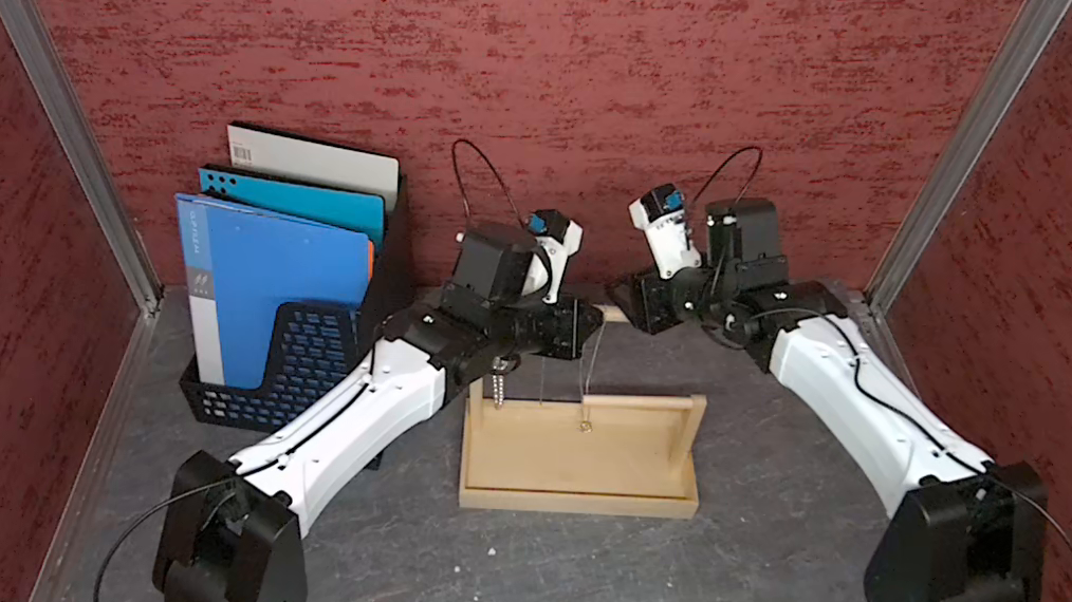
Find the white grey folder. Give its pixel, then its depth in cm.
(309, 163), 99.7 cm
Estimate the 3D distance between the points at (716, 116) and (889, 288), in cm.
46.2
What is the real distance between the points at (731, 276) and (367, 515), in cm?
54.6
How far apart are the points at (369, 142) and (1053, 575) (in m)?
1.00
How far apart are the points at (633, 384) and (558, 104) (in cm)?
41.1
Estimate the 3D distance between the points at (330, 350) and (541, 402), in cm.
29.5
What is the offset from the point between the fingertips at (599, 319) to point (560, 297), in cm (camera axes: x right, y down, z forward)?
-5.3, -1.6, -9.2
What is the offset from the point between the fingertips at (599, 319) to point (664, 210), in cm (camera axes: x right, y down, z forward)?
5.6, -10.7, -6.4
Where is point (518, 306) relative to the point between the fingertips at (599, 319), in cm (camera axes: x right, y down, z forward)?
-9.5, -0.6, -11.1
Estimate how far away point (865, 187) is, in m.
1.11
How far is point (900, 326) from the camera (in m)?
1.24
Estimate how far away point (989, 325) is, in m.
1.01
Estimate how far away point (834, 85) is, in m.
0.99
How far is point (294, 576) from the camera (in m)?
0.52
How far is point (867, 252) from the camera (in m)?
1.22
